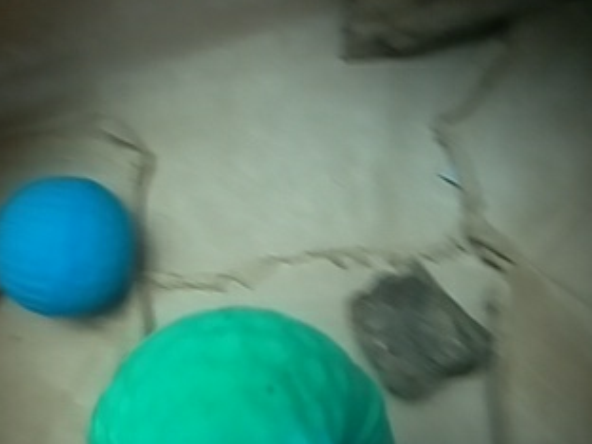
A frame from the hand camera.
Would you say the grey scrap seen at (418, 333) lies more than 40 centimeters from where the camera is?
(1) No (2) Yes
1
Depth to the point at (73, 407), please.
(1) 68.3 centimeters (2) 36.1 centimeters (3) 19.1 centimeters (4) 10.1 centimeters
3
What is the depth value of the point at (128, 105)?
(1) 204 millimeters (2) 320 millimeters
1
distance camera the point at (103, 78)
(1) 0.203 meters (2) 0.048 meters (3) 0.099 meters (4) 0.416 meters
1
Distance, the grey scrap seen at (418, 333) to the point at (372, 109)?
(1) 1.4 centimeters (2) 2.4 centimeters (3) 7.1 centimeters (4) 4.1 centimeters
3
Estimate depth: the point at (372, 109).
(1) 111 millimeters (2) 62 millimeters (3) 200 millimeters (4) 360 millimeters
3
